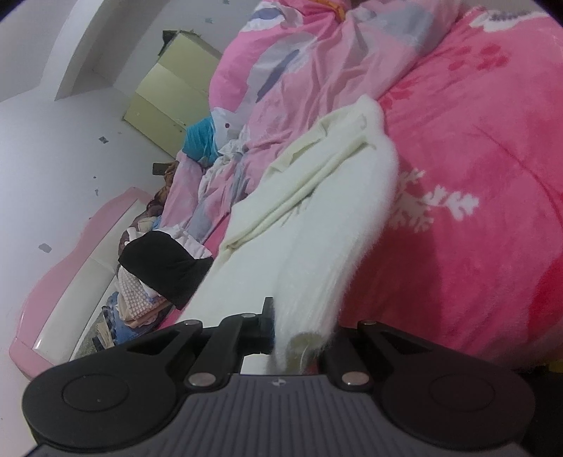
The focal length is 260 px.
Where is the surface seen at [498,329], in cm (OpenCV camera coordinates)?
(14.0, 5.6, 11.8)

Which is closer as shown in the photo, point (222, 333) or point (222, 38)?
point (222, 333)

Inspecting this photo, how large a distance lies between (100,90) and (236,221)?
2.927m

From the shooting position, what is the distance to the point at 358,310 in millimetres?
208

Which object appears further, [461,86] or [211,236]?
[211,236]

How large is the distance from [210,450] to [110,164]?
230.7 cm

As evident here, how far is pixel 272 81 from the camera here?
79.7 cm

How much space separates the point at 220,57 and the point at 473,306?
2.515 metres

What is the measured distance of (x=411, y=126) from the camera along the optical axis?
0.321 metres

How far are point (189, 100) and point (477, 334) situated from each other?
2.468 m

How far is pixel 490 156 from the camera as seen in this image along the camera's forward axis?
176mm

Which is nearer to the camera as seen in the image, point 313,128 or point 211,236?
point 313,128

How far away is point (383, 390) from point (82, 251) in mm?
1661

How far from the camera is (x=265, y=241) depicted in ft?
1.527

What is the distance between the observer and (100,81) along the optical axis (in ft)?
7.039

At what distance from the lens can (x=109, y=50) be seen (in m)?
1.929

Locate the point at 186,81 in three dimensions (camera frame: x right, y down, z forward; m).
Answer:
(-0.820, -1.408, 1.916)

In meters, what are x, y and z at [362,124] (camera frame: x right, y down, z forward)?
(0.141, -0.199, 0.403)

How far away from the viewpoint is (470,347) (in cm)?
12.8

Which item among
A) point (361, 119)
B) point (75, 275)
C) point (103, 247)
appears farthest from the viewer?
point (103, 247)

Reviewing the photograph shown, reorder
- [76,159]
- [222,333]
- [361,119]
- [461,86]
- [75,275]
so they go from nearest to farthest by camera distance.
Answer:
[222,333]
[461,86]
[361,119]
[75,275]
[76,159]

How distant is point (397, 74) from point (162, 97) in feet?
7.271

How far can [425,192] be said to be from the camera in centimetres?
22.6
